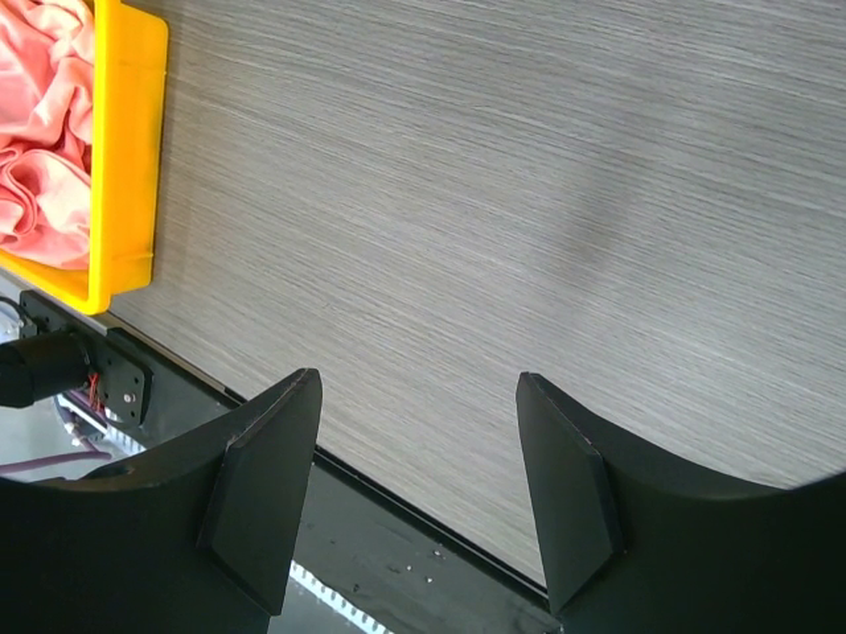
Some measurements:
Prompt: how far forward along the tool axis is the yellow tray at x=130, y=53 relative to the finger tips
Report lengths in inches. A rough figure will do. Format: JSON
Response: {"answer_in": 12}

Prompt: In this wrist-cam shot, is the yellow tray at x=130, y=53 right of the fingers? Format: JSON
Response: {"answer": false}

